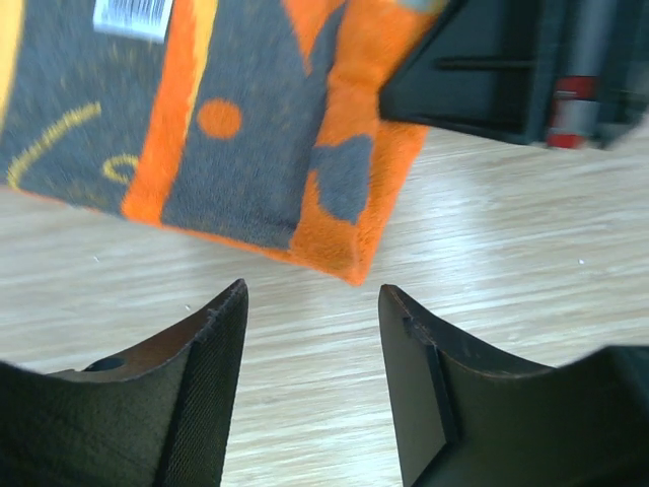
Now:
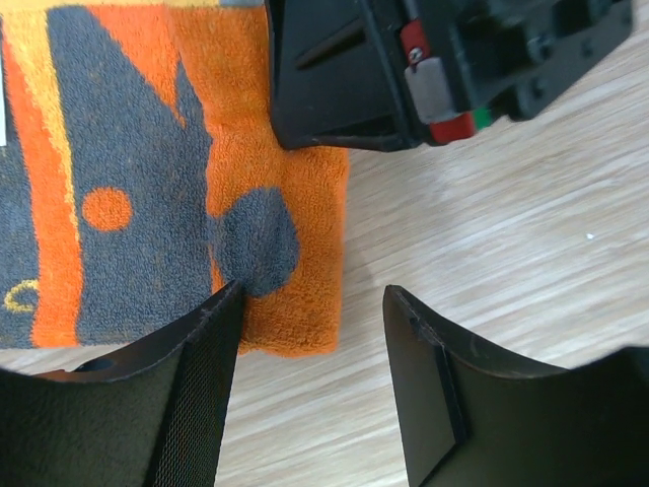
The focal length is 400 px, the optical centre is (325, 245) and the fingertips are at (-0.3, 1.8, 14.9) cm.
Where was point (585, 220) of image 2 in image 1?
[581, 249]
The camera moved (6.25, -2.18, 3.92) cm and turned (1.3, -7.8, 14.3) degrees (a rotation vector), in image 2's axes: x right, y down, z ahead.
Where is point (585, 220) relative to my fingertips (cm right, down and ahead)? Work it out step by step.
Match in image 1: (581, 249)
Lens distortion: small
Corrected for the turn = (581, 249) rotated by (-1.3, 7.8, -14.3) degrees = (658, 182)
Disparity in x = 658 - 585 = 73 px
Pixels from centre = 658 - 325 = 333 px
Depth = (focal length * move right - pixels from centre * move ahead) / disparity = (400 * 6.25 - 333 * 3.92) / 73 = (2500 - 1305.36) / 73 = 1194.64 / 73 = 16.4 cm
Right of the camera ~ 10.9 cm
Down from the camera ~ -1.0 cm
From the fingertips = (right, down, depth) - fingertips = (10.9, -1.0, 16.4) - (-0.3, 1.8, 14.9) = (11.2, -2.8, 1.5) cm
Would the fingertips close on that exact spot? no
